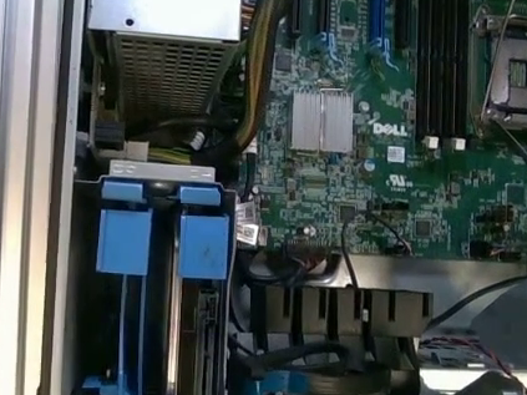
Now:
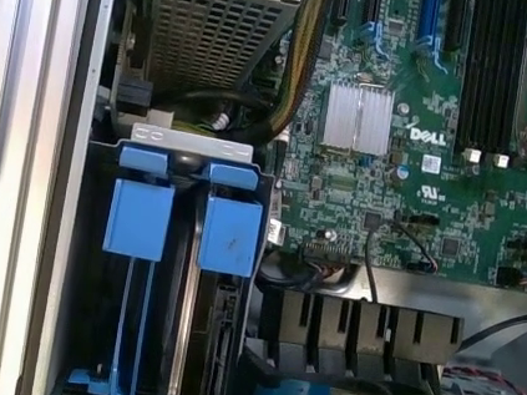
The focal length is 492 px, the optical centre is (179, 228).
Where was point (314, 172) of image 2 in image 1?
[288, 175]
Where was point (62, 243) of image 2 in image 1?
[61, 270]
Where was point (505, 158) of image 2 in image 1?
[461, 141]
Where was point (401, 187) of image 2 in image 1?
[371, 179]
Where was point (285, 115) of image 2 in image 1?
[249, 131]
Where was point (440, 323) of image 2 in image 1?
[411, 300]
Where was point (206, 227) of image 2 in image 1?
[181, 241]
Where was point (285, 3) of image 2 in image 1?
[226, 43]
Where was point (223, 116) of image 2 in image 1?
[199, 134]
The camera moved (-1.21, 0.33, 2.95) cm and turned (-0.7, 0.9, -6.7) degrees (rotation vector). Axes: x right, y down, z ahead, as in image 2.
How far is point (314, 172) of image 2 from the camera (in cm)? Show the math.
In image 1: (288, 175)
Lens distortion: small
Without the rotation = (288, 175) rotated by (0.7, -0.9, 6.7) degrees = (286, 182)
Shift in x = 286 - 314 = -28 px
Pixels from centre = 286 - 179 = 107 px
Depth = (focal length · move right - pixels from centre · move ahead) / shift = (492 · (-1.21) - 107 · 2.95) / (-28) = (-595.32 - 315.65) / (-28) = -910.97 / (-28) = 32.5 cm
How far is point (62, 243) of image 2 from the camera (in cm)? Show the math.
In image 1: (61, 270)
Lens distortion: small
Without the rotation = (61, 270) rotated by (0.7, -0.9, 6.7) degrees = (49, 250)
Shift in x = 49 - 62 = -13 px
Pixels from centre = 49 - 179 = -130 px
Depth = (focal length · move right - pixels from centre · move ahead) / shift = (492 · (-1.21) - (-130) · 2.95) / (-13) = (-595.32 - (-383.5)) / (-13) = -211.82 / (-13) = 16.3 cm
